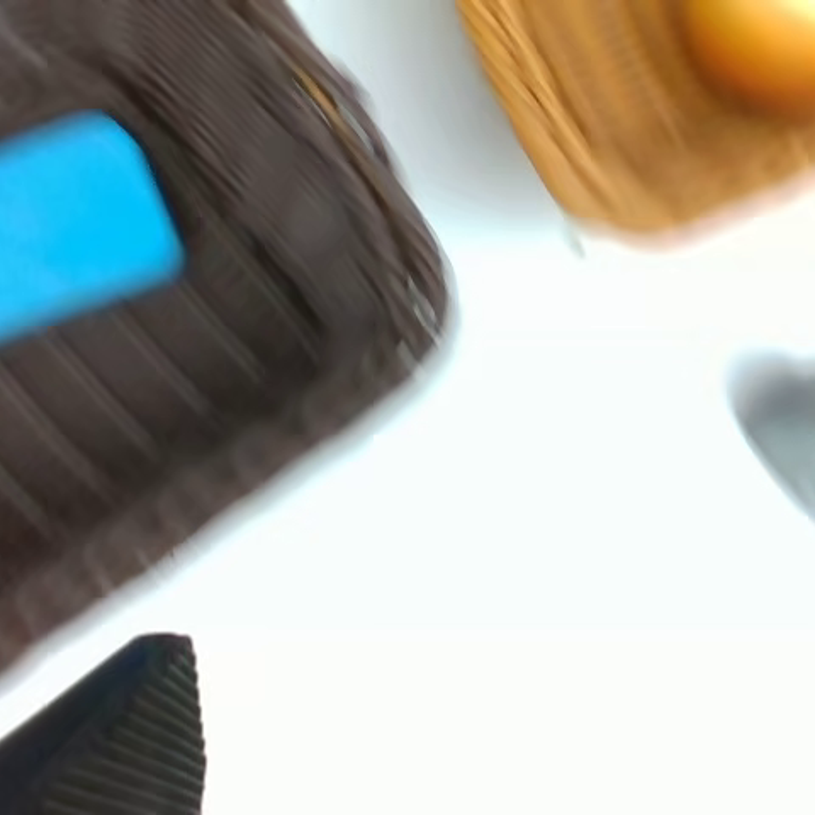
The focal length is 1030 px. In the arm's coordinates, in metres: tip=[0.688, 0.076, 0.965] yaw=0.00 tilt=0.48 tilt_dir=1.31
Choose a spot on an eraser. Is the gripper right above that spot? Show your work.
Eraser: pixel (43, 231)
Going straight down, the gripper lands at: (411, 545)
Offset right in the image ≈ -0.106 m
Offset up in the image ≈ 0.093 m
Image right, in the arm's axes = (cos(yaw), sin(yaw)) = (cos(0.00), sin(0.00)) = (1.000, 0.000)
Image up, in the arm's axes = (-sin(yaw), cos(yaw)) = (0.000, 1.000)
Move = offset right × image right + offset up × image up = -0.106 × (1.000, 0.000) + 0.093 × (0.000, 1.000) = (-0.106, 0.093) m
Target = tip + move = (0.688, 0.076) + (-0.106, 0.093) = (0.582, 0.169) m
Distance to move = √((-0.106)² + 0.093²) = 0.141 m
Lined up (within 0.02 m)? 0.141 ≥ 0.02, so no
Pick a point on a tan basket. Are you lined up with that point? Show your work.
Tan basket: pixel (601, 134)
Going straight down, the gripper lands at: (411, 545)
Offset right in the image ≈ 0.062 m
Offset up in the image ≈ 0.133 m
Image right, in the arm's axes = (cos(yaw), sin(yaw)) = (cos(0.00), sin(0.00)) = (1.000, 0.000)
Image up, in the arm's axes = (-sin(yaw), cos(yaw)) = (0.000, 1.000)
Move = offset right × image right + offset up × image up = 0.062 × (1.000, 0.000) + 0.133 × (0.000, 1.000) = (0.062, 0.133) m
Target = tip + move = (0.688, 0.076) + (0.062, 0.133) = (0.750, 0.209) m
Distance to move = √(0.062² + 0.133²) = 0.147 m
Lined up (within 0.02 m)? 0.147 ≥ 0.02, so no
